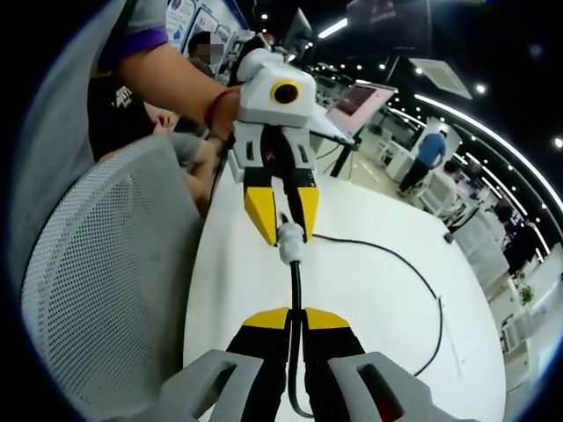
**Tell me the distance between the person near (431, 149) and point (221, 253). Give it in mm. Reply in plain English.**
My estimate is 3551 millimetres.

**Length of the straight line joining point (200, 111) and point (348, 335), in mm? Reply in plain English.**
Best guess: 322 millimetres.

